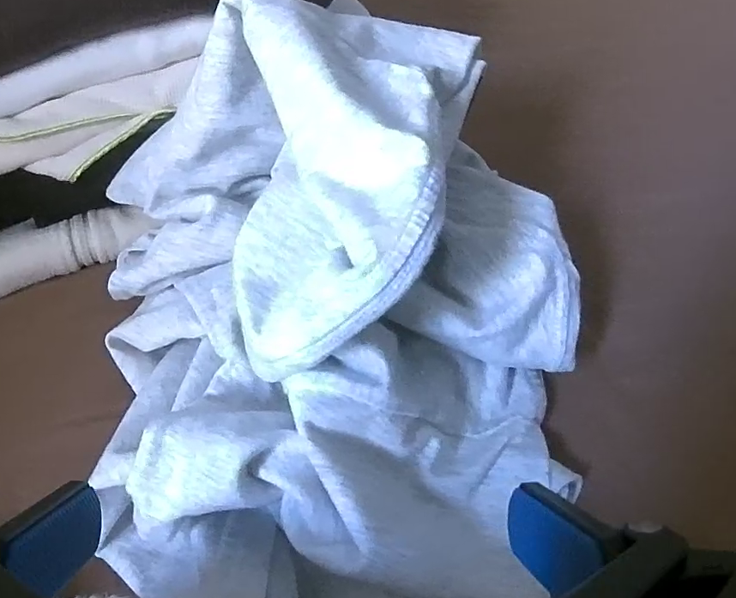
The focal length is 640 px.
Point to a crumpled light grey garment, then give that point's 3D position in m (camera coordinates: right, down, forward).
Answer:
(341, 324), at (-0.008, 0.008, 0.209)

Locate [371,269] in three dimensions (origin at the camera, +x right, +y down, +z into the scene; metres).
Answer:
(0.001, -0.009, 0.202)

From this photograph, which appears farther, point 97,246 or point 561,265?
point 97,246

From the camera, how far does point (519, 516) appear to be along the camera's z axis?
5.34 inches

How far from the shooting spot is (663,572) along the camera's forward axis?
0.08 metres

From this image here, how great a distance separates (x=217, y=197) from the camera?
30.6 cm

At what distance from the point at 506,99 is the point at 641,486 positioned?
0.31 metres

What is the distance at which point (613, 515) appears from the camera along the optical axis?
0.26 metres

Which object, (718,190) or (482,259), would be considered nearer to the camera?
(482,259)

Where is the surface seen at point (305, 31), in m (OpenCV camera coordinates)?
(-0.023, -0.109, 0.243)

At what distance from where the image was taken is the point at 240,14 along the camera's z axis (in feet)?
0.86

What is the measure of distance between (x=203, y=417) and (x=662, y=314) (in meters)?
0.25

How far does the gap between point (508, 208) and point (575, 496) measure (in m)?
0.13

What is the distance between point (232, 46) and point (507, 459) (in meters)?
0.22

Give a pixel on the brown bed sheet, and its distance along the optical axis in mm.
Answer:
(719, 196), 387 mm

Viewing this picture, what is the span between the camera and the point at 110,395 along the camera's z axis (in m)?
0.31

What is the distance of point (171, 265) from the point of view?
0.30 meters

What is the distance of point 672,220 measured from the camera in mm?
373
